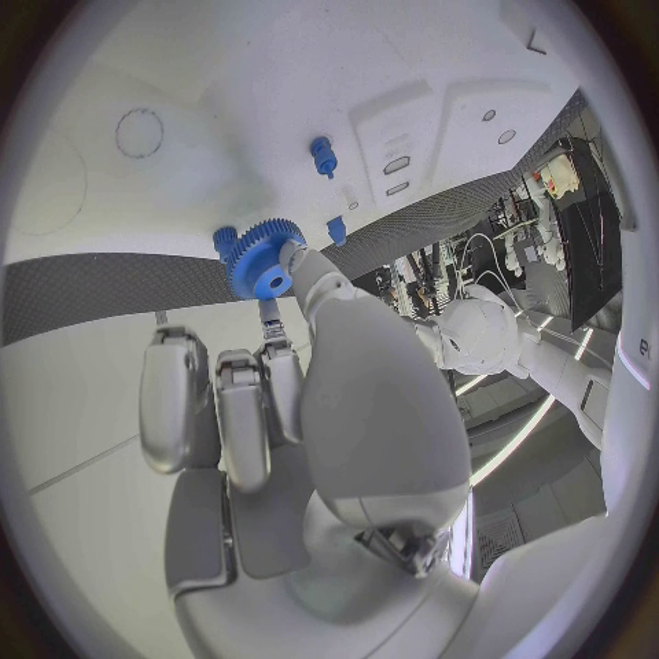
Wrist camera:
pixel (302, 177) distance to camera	120mm
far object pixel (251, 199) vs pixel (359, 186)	pixel (359, 186)
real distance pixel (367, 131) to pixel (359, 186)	63mm
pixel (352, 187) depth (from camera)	150mm
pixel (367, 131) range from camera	88mm
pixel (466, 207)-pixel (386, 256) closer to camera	pixel (466, 207)
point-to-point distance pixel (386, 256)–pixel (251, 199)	417mm
